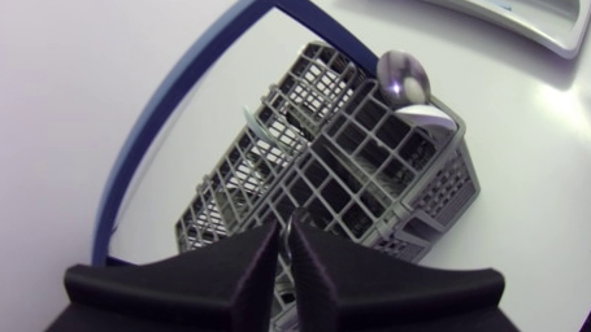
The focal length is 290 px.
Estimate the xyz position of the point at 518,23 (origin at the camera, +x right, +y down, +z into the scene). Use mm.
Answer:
(198, -120, 180)

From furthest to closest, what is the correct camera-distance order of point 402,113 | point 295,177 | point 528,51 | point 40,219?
1. point 40,219
2. point 528,51
3. point 295,177
4. point 402,113

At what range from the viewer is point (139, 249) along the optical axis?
0.594 metres

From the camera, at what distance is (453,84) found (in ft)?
0.828

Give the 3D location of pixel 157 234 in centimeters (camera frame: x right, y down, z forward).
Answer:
(-28.4, 14.5, 55.4)

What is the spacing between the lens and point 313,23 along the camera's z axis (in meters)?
0.128

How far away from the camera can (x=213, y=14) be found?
0.581m

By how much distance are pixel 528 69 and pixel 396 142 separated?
0.188 meters

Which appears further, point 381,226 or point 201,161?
point 201,161

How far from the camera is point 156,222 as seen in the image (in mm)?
574

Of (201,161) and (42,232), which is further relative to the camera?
(42,232)

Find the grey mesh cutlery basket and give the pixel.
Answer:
(322,160)

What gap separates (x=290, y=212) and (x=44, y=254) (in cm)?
100.4

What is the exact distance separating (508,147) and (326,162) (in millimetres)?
165

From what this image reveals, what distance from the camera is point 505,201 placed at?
191mm

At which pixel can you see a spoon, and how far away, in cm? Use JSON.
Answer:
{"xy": [403, 73], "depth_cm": 12.4}

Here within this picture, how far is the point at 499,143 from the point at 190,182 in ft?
1.605

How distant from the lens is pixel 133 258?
608 mm

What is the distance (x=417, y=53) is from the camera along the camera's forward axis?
11.49 inches
